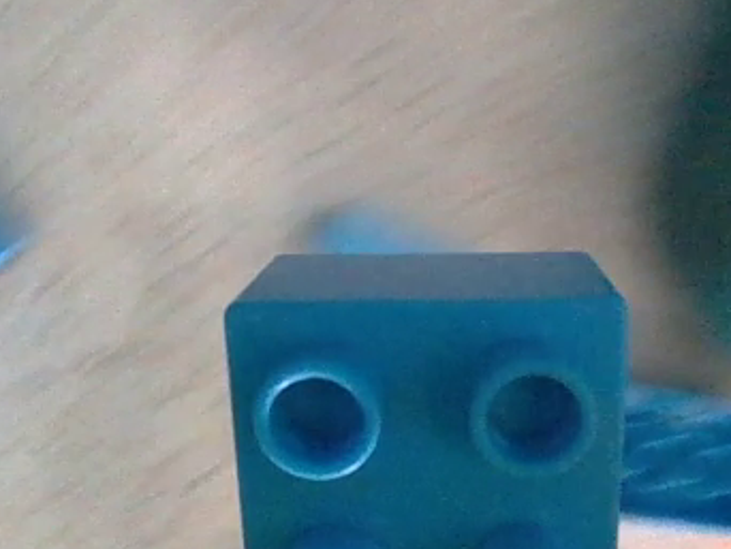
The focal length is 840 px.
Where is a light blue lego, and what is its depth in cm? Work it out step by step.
Pixel: (430, 400)
Edges: (246, 543), (614, 543)
Apparent span = 614 − 246 = 368 px
True span ≈ 3.2 cm
Depth = focal length × true span / apparent span = 840 × 3.2 / 368 = 7.3 cm
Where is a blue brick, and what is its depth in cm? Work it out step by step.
Pixel: (706, 458)
Edges: (699, 523), (716, 400)
Apparent span = √((716 − 699)² + (523 − 400)²) = 124 px
True span ≈ 3.1 cm
Depth = focal length × true span / apparent span = 840 × 3.1 / 124 = 21.0 cm
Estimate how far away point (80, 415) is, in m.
0.186
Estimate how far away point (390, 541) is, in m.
0.072
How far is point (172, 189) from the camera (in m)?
0.186
